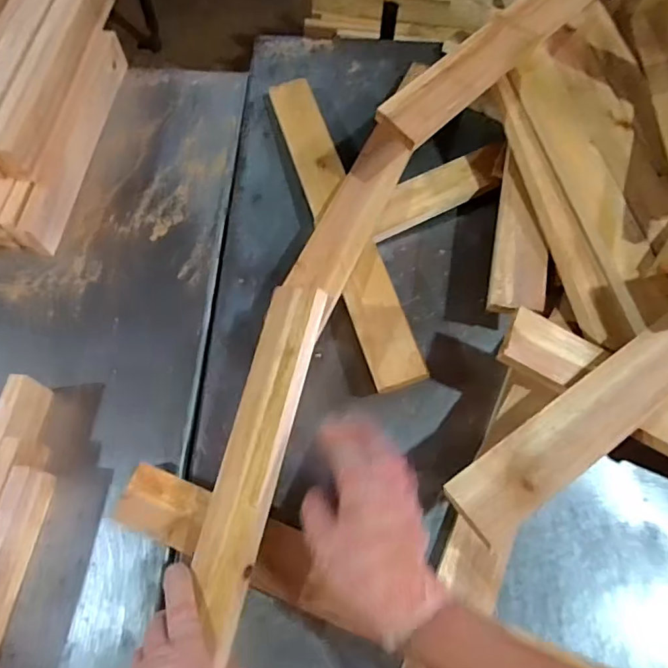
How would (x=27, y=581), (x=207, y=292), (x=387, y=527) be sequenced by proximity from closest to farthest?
(x=387, y=527), (x=27, y=581), (x=207, y=292)

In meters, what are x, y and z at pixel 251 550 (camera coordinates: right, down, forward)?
(-0.071, 0.189, 0.480)

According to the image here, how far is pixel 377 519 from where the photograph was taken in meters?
0.41

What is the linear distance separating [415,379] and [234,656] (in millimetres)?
298

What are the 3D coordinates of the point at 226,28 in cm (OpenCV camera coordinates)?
(-43.5, -124.2, 209.1)

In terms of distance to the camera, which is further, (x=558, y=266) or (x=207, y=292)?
(x=207, y=292)

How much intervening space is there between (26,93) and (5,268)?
222 mm

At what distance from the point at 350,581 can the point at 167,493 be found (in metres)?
0.24

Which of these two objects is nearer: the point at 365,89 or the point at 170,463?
the point at 170,463

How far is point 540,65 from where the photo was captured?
64.8 cm

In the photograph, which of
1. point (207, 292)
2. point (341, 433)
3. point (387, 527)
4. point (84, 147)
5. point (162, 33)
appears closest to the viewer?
point (387, 527)

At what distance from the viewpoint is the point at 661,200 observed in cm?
61.1

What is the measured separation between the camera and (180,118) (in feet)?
2.62

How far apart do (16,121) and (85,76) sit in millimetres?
158

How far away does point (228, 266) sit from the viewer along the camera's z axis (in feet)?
2.27

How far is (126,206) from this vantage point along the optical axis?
2.423ft

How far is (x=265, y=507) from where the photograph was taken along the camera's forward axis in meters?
0.49

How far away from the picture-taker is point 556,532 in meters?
0.56

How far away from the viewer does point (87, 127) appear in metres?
0.77

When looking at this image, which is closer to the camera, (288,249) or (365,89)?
(288,249)

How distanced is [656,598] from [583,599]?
0.08 metres

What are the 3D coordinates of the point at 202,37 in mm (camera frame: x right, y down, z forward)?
(-524, -1187, 2073)

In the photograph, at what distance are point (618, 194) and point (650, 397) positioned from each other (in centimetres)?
26.1
